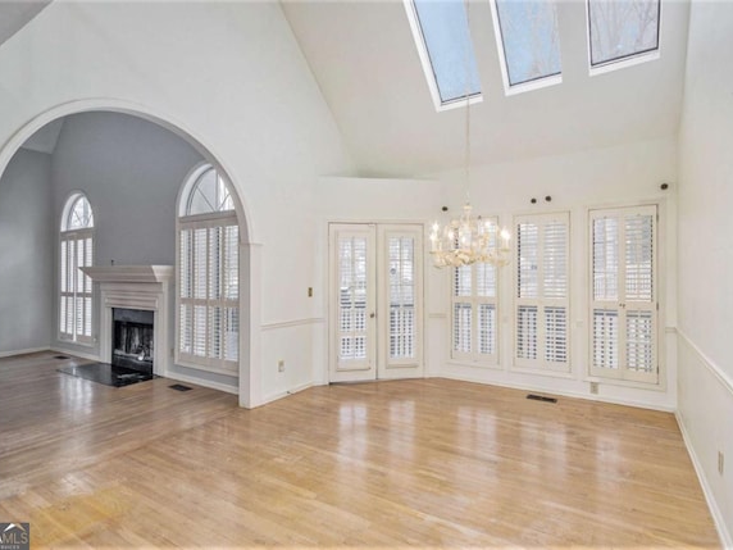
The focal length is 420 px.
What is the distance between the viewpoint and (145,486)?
291cm

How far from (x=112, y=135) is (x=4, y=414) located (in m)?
4.45

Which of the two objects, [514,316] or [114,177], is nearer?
[514,316]

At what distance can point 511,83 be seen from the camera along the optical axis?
4.82 metres

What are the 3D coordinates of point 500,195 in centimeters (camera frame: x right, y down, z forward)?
(176, -105, 562)

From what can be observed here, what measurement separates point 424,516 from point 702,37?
3697 mm

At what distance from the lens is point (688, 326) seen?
3684 millimetres

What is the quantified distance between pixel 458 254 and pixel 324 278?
2430 mm

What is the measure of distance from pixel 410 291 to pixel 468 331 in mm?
950

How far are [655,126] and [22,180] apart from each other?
9.89m

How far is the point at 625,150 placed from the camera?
485cm

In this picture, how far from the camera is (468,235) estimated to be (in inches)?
144

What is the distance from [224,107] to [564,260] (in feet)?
14.0

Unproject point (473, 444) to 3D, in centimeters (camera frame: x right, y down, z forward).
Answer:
(92, 146, 368)

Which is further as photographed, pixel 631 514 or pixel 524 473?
pixel 524 473

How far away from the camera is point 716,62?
2522mm

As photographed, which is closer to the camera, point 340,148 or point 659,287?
point 659,287

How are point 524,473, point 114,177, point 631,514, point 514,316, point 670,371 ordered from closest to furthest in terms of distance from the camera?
point 631,514
point 524,473
point 670,371
point 514,316
point 114,177

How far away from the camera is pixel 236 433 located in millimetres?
3885

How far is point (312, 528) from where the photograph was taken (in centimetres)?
245

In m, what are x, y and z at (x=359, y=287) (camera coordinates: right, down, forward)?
(-0.10, 0.17, 5.77)

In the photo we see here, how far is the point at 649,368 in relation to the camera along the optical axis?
473 cm

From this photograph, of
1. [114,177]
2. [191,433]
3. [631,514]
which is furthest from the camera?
[114,177]
